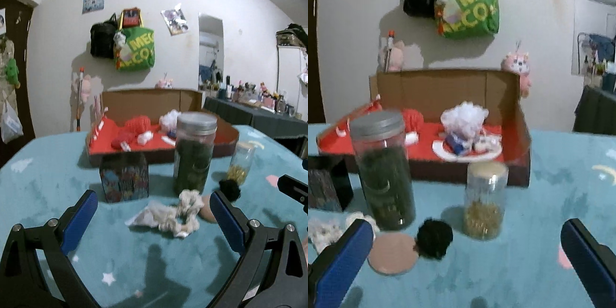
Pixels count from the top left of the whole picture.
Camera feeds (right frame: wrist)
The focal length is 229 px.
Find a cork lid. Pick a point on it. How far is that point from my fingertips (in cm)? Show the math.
Where the fingertips would meet: at (468, 218), depth ~ 12.9 cm
Cork lid: at (488, 168), depth ~ 22.0 cm
Ahead = object depth - fingertip depth = 22.0 - 12.9 = 9.1 cm
Right of the fingertips ~ 2.1 cm
Down from the fingertips ~ -2.3 cm
Straight-line distance = sqrt(ahead**2 + right**2 + down**2) = sqrt(9.1**2 + 2.1**2 + (-2.3)**2) = 9.6 cm
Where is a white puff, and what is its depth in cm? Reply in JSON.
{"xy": [465, 116], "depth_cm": 44.6}
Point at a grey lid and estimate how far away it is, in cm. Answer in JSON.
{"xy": [378, 126], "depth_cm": 19.2}
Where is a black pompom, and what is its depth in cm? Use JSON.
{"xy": [434, 236], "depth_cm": 20.4}
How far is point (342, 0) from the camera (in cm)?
112.2
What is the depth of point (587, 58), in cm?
112.4
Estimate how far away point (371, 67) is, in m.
1.327
